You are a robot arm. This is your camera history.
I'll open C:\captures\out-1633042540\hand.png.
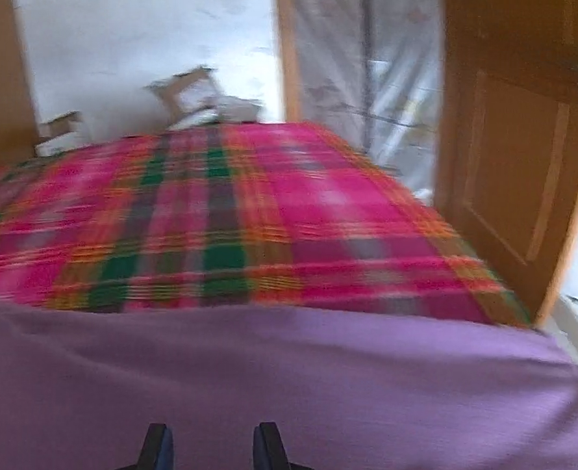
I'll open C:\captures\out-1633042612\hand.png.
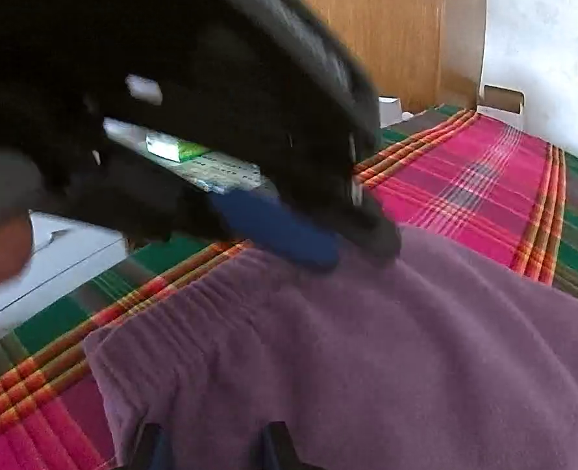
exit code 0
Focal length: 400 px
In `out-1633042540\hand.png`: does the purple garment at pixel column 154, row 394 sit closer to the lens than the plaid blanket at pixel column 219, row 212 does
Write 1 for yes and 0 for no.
1
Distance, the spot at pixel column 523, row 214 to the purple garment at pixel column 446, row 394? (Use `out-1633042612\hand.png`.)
approx. 22.6 centimeters
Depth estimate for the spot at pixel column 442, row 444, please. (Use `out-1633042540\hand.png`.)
approx. 13.7 centimeters
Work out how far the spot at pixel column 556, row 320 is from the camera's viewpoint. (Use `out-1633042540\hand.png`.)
approx. 130.1 centimeters
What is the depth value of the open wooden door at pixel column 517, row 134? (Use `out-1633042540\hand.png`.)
approx. 126.2 centimeters
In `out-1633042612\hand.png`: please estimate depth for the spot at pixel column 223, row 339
approx. 13.6 centimeters
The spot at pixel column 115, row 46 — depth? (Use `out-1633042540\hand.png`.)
approx. 129.4 centimeters
